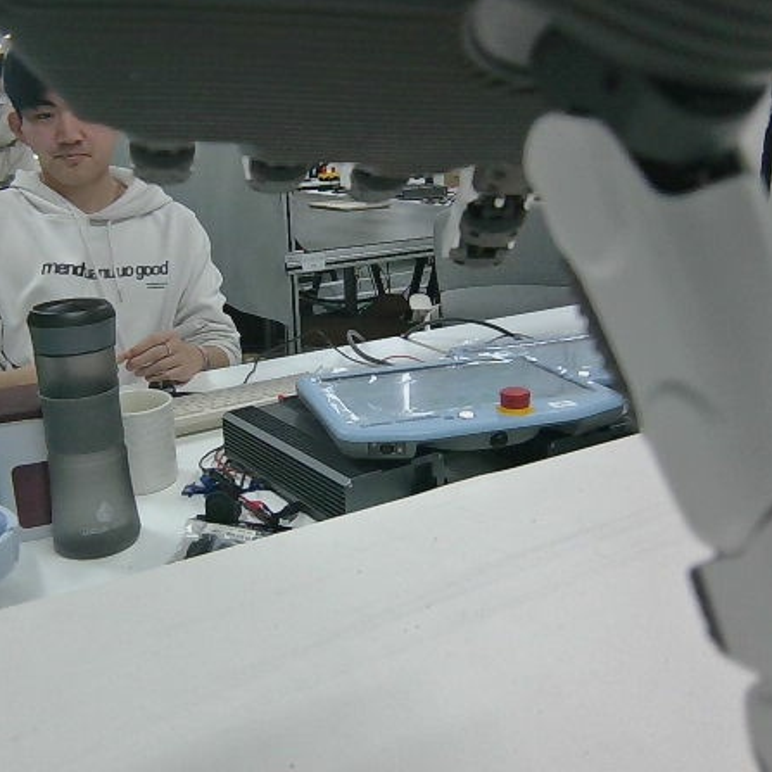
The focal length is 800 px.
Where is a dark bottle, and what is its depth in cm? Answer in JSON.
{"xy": [97, 522], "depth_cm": 72.7}
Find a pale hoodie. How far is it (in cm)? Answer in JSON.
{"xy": [19, 246], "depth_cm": 136.3}
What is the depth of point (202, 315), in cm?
148.7
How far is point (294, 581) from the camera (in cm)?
53.3
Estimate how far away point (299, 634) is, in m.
0.477
